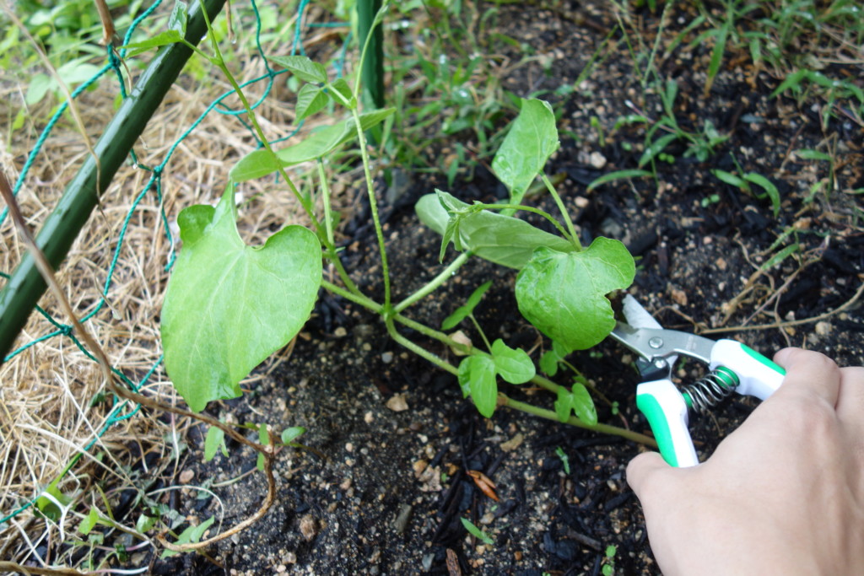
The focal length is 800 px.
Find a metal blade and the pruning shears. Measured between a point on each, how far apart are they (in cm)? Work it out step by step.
Metal blade: pixel (663, 343), depth ≈ 43.6 cm
Pruning shears: pixel (692, 396), depth ≈ 40.8 cm
Difference across the image ≈ 2.6 cm
Depth difference = 43.6 - 40.8 = 2.8 cm
Straight-line distance = √(difference across the image² + depth difference²) = √(2.6² + 2.8²) = 3.8 cm
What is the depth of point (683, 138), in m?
0.568
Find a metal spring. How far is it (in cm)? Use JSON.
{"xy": [710, 390], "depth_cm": 40.6}
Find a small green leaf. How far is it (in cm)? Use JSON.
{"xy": [232, 300], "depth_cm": 38.7}
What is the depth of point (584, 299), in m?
0.380
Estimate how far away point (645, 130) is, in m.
0.576
